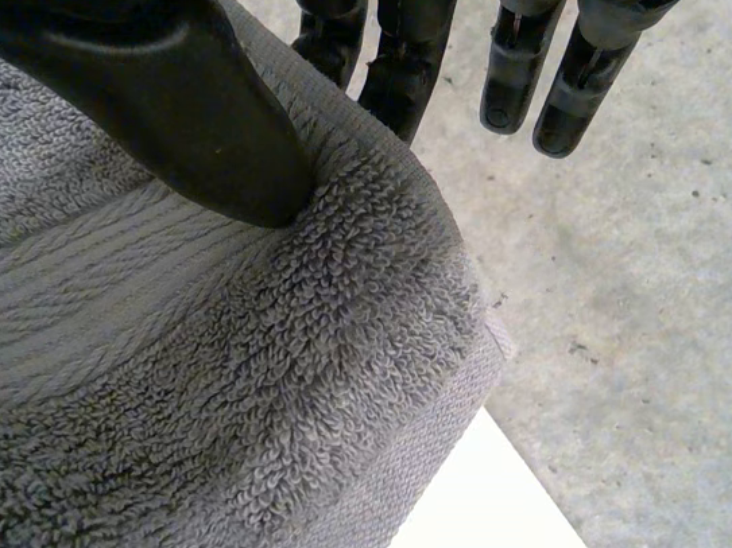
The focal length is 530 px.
distance from camera to the spot at (518,296) (mm):
511
the spot at (500,206) ↔ the spot at (530,287) distance (mm):
82
the spot at (535,158) depth from viewpoint (mm):
499
